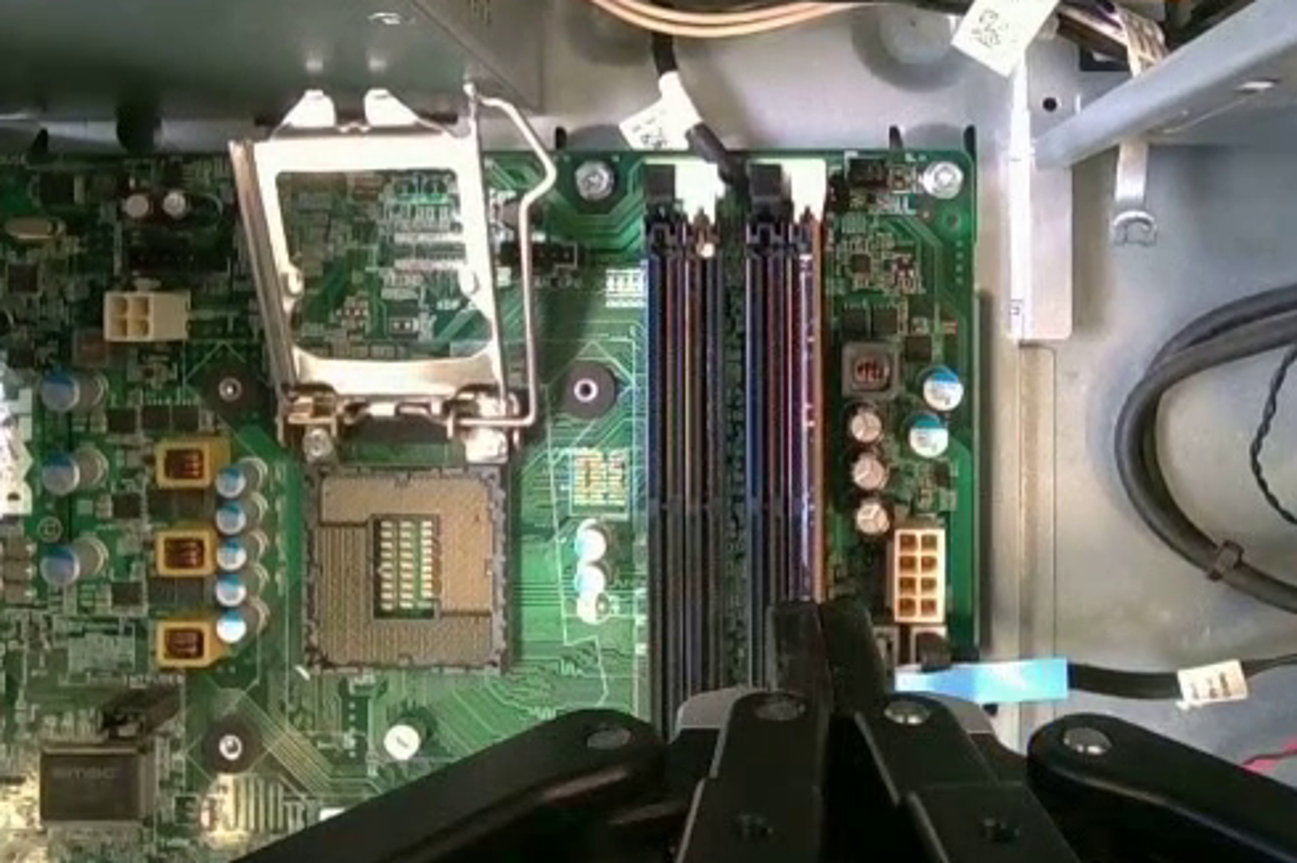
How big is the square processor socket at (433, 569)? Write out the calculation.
Actual size ≈ 4.0 cm
Edges: (308, 569), (504, 569)
Size in pixels = 504 - 308 = 196 px
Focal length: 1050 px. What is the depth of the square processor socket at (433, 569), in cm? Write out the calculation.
Distance from the camera = focal length * actual size / size in pixels = 1050 * 4.0 / 196 = 21.4 cm
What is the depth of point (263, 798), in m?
0.217
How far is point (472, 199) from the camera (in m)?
0.195
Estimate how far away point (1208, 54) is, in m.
0.130
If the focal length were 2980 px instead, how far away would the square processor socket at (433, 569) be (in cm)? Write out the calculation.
Distance from the camera = focal length * actual size / size in pixels = 2980 * 4.0 / 196 = 60.8 cm
